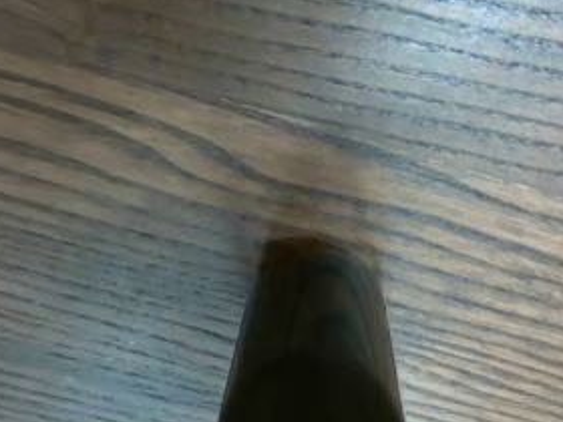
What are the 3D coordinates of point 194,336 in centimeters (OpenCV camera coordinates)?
(-2.2, 3.2, 16.5)

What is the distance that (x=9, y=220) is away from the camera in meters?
0.15

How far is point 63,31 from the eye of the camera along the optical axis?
0.462 ft

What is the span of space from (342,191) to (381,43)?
1.34 inches

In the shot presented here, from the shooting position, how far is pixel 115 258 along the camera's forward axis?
0.519 ft

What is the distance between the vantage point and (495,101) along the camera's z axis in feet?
0.47

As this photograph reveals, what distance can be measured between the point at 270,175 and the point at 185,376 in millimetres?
59

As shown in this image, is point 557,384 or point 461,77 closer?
point 461,77

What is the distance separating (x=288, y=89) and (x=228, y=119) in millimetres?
15

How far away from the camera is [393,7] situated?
13.8 centimetres

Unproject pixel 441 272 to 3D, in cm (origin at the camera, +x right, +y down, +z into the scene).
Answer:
(3.9, 1.5, 15.8)

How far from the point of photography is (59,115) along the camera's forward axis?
147mm

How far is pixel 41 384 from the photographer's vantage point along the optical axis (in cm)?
17.1

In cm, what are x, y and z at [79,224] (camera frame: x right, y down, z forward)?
(-4.7, 0.3, 15.5)

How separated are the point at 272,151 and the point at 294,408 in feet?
0.22

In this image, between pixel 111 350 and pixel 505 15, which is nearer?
pixel 505 15

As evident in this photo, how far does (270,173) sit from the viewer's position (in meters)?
0.15

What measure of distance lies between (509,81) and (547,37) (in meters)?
0.01

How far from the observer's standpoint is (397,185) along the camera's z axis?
0.496 ft

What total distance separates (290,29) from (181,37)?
0.075 feet

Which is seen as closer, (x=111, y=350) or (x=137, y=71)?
(x=137, y=71)
